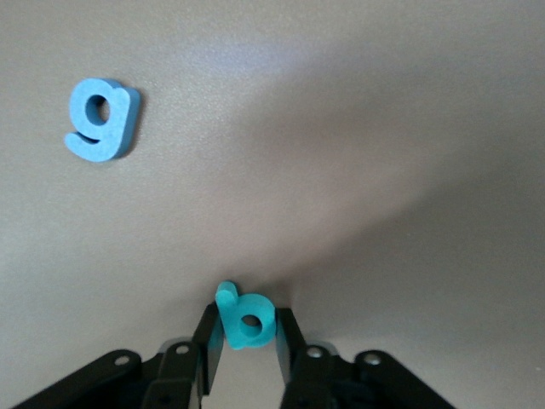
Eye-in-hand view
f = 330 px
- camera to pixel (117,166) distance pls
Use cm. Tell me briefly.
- Measured from the camera, pixel (117,166) is 14.3 cm away.
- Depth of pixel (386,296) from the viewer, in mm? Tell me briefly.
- The z-distance from the camera to pixel (386,296) is 148 mm.
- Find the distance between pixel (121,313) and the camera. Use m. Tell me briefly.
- Seen from the camera, pixel (121,313) lies at a depth of 0.164 m.
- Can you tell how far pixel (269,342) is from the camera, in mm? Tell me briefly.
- The z-distance from the camera to pixel (269,342) is 161 mm.
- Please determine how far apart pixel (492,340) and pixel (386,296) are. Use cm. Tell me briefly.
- Pixel (492,340) and pixel (386,296) are 5.4 cm apart.
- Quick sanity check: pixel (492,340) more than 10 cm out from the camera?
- Yes
